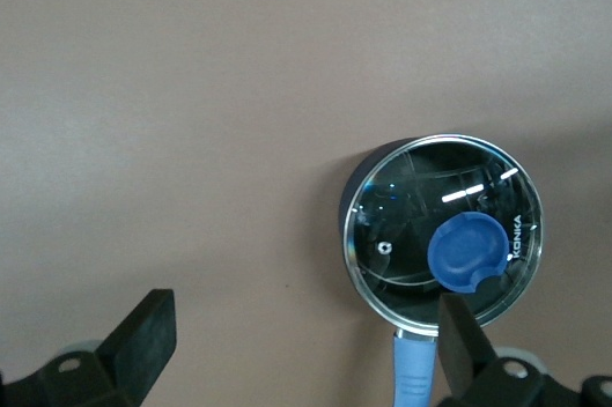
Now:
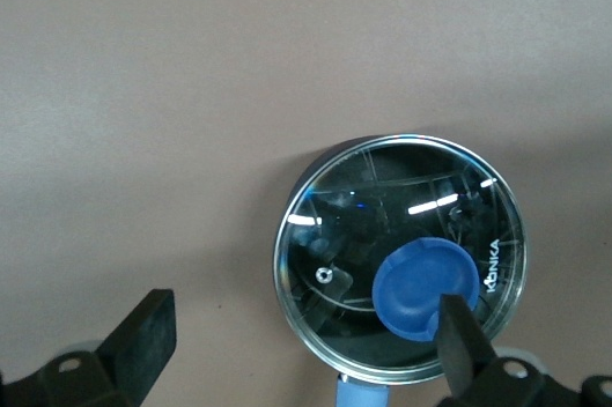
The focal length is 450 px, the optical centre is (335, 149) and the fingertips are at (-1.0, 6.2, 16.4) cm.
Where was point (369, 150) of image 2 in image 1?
[412, 149]
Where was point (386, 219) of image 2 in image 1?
[425, 206]
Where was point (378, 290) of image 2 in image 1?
[432, 254]
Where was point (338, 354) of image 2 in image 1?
[397, 314]
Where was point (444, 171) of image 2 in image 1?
[470, 165]
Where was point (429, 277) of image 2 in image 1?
[469, 243]
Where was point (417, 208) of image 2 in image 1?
[449, 197]
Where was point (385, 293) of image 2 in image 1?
[437, 256]
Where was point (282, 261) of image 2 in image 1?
[350, 239]
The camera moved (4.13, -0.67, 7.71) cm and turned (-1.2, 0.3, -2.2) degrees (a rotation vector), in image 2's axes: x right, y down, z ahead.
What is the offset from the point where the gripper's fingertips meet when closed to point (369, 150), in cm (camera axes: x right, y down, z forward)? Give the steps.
Match in image 1: (412, 149)
Lens distortion: small
Without the rotation = (412, 149) rotated by (1.2, -0.3, 2.2) degrees = (410, 142)
Shift in x = 410 - 369 = 41 px
Pixels from centre = 410 - 335 = 75 px
Depth = (focal length · move right - pixels from centre · move ahead) / shift = (450 · 4.13 - 75 · 7.71) / 41 = (1858.5 - 578.25) / 41 = 1280.25 / 41 = 31.2 cm
Right of the camera = (x - centre x) · depth / focal length = (369 - 335) · 31.2 / 450 = 2.4 cm
Down from the camera = (y - centre y) · depth / focal length = (150 - 149) · 31.2 / 450 = 0.1 cm
Offset = (right, down, depth) - fingertips = (2.4, 0.1, 31.2) - (-1.0, 6.2, 16.4) = (3.4, -6.1, 14.8) cm
Between the fingers? no
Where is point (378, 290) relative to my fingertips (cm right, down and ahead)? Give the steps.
Match in image 1: (432, 254)
Lens distortion: small
Without the rotation = (432, 254) rotated by (1.2, -0.3, 2.2) degrees = (425, 248)
Shift in x = 425 - 378 = 47 px
Pixels from centre = 425 - 335 = 90 px
Depth = (focal length · move right - pixels from centre · move ahead) / shift = (450 · 4.13 - 90 · 7.71) / 47 = (1858.5 - 693.9) / 47 = 1164.6 / 47 = 24.8 cm
Right of the camera = (x - centre x) · depth / focal length = (378 - 335) · 24.8 / 450 = 2.4 cm
Down from the camera = (y - centre y) · depth / focal length = (290 - 149) · 24.8 / 450 = 7.8 cm
Offset = (right, down, depth) - fingertips = (2.4, 7.8, 24.8) - (-1.0, 6.2, 16.4) = (3.4, 1.6, 8.4) cm
Between the fingers? no
